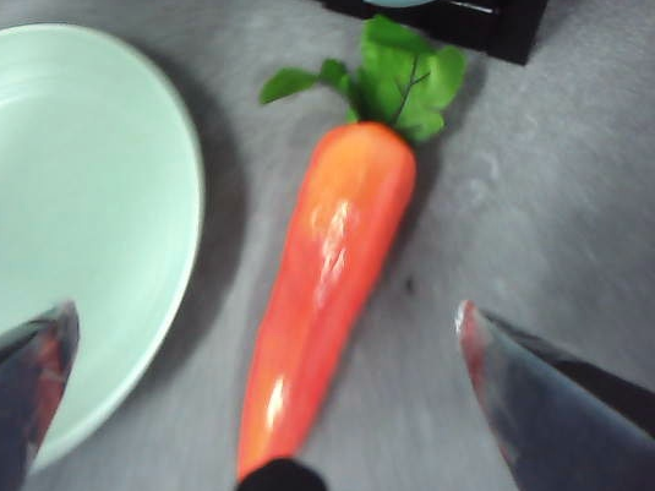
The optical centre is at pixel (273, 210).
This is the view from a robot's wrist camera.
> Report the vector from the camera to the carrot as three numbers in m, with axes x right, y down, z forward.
(0.021, 0.027, 0.199)
